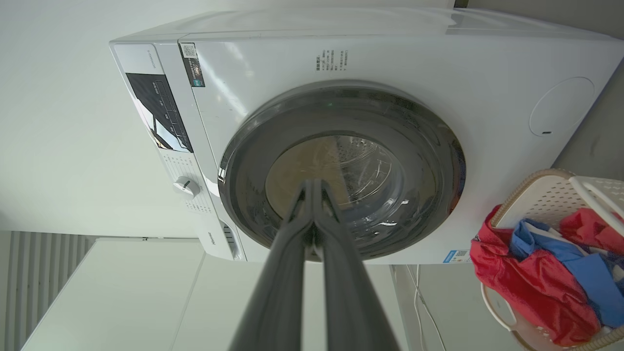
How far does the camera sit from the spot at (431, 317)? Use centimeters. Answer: 109.5 cm
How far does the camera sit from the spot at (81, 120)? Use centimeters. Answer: 113.0 cm
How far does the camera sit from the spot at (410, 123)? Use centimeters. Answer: 37.9 cm
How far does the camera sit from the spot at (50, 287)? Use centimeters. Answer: 175.3 cm
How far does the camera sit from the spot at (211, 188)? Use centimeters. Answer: 54.9 cm
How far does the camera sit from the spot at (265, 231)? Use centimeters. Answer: 58.2 cm
